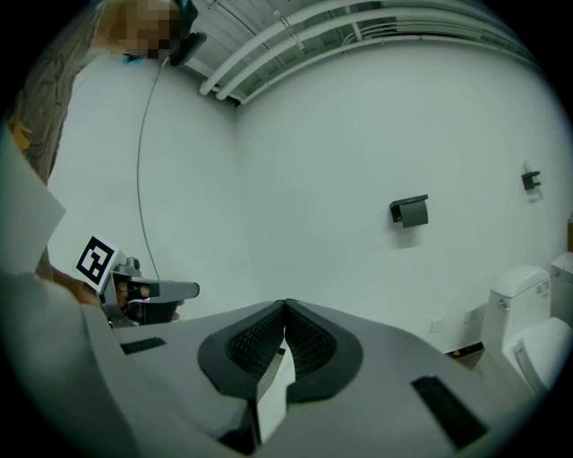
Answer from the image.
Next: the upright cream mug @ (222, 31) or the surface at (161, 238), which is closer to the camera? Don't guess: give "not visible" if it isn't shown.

not visible

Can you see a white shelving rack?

No

